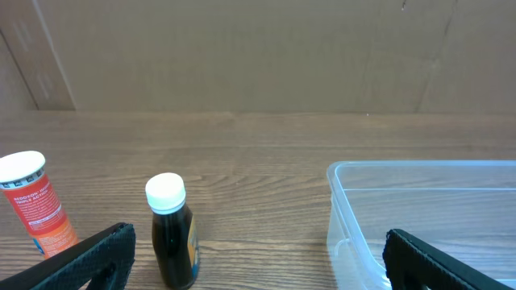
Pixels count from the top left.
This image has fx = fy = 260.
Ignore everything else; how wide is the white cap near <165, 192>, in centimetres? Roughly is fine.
It measures about 3 centimetres.
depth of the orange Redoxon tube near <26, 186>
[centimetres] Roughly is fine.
It's 19 centimetres away.
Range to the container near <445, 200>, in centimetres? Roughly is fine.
Depth: 29 centimetres.
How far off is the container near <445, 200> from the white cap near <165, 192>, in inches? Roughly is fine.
approx 12 inches
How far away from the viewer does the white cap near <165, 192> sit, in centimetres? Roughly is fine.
20 centimetres from the camera.
